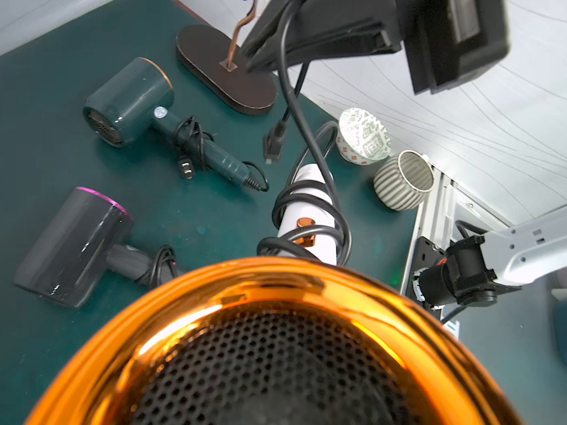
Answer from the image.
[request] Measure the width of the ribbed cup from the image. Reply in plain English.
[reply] I'd put it at 0.109 metres.
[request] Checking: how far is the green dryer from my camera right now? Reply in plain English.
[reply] Approximately 0.372 metres.
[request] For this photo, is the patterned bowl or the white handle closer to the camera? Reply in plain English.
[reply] The nearer one is the white handle.
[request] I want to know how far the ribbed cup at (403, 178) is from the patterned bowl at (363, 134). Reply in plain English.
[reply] Estimated: 0.122 metres.
